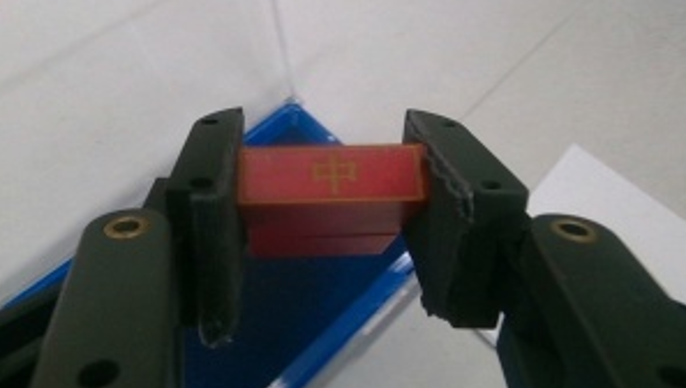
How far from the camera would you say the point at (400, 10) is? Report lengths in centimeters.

It's roughly 26.8 centimeters from the lens.

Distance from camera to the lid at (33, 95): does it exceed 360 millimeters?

no

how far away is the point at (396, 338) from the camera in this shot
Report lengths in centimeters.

I'd say 18.1 centimeters.

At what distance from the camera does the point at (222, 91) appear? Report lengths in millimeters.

Somewhere near 221 millimeters.

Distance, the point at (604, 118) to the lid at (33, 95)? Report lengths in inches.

They're about 9.7 inches apart.

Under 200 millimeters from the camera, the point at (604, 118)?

no

